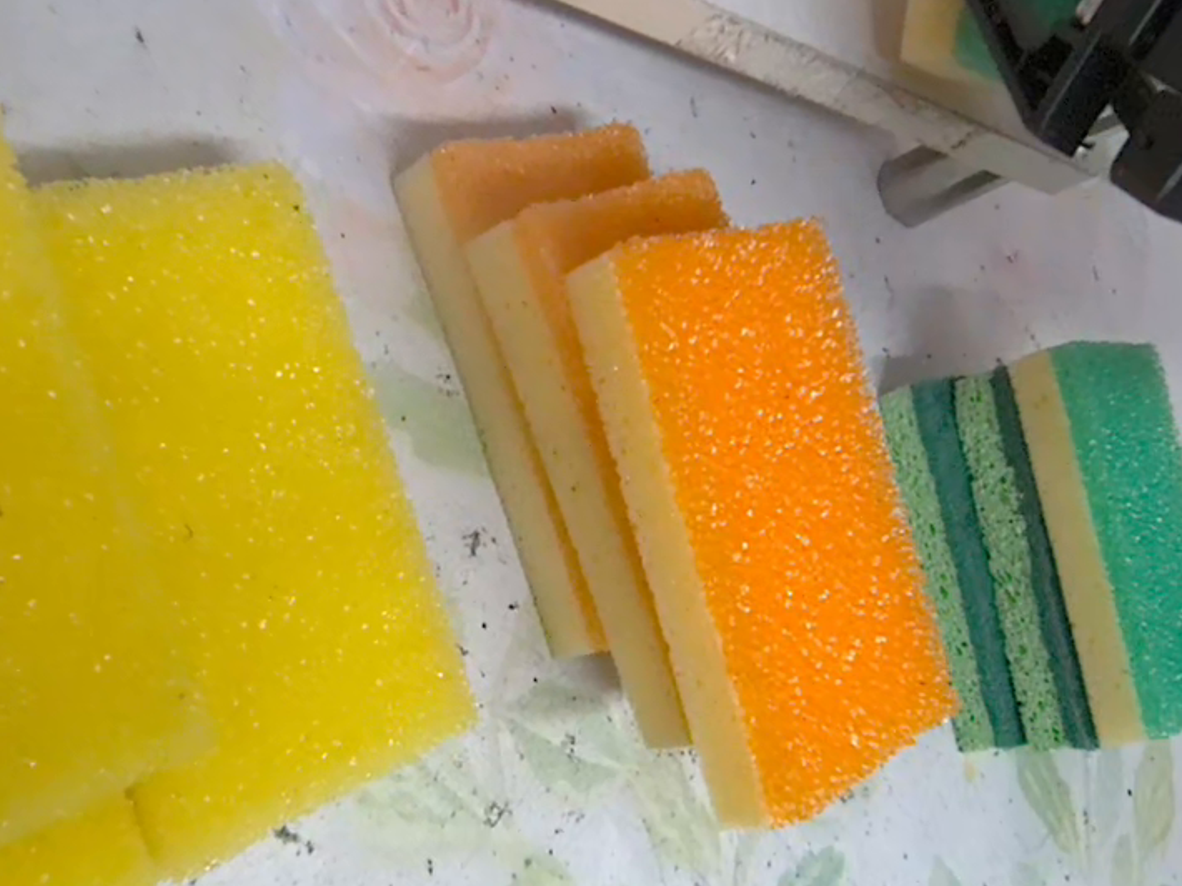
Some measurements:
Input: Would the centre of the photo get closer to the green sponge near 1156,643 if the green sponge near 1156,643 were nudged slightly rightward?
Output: no
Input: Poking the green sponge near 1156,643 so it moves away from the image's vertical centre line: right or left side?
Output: left
